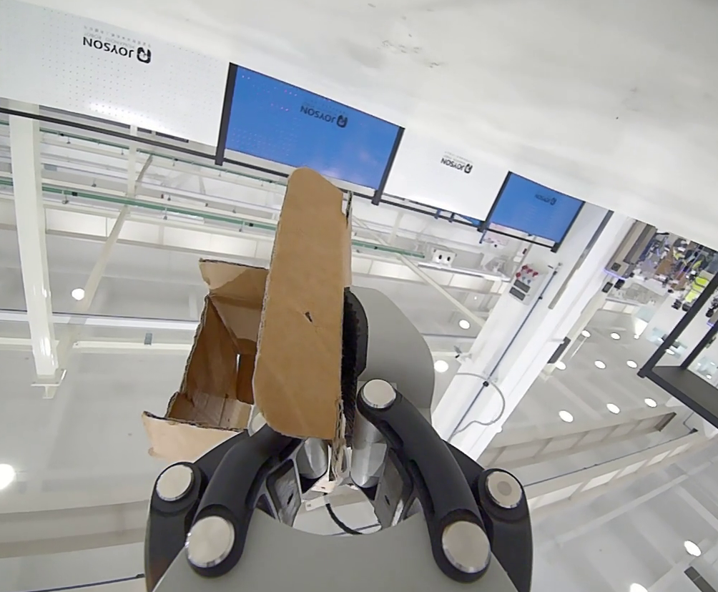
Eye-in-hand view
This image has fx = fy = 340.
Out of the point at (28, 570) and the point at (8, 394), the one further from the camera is the point at (8, 394).
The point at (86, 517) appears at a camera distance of 9 feet.
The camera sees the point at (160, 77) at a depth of 6 feet.
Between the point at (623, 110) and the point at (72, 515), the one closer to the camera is the point at (623, 110).
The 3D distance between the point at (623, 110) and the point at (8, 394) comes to 15 feet.
